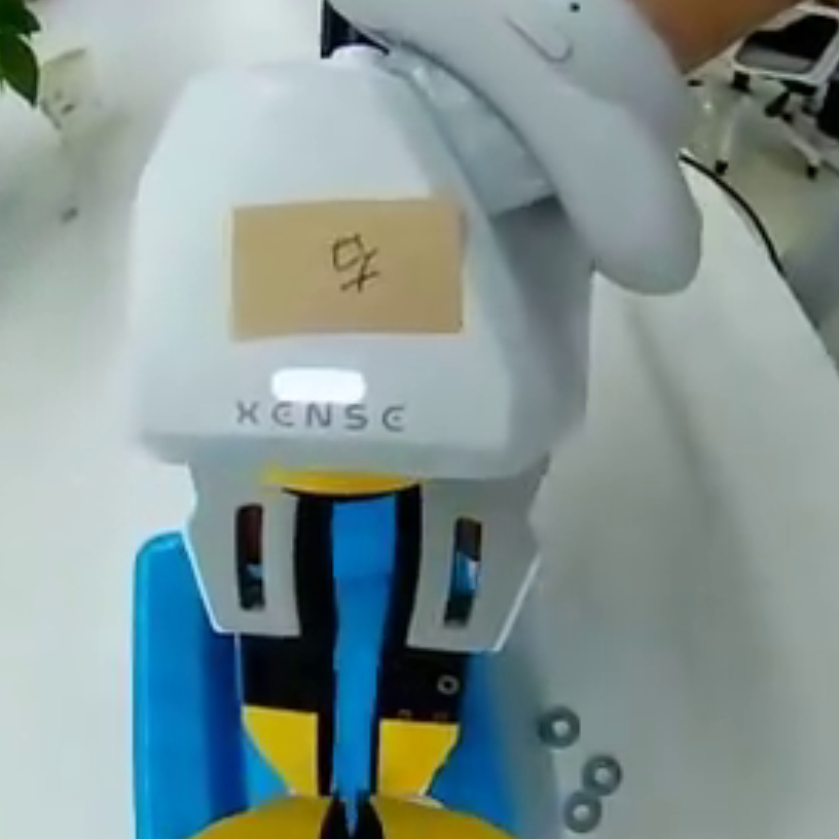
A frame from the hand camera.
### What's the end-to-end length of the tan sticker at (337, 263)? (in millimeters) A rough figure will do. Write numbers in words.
Twenty-five millimetres.

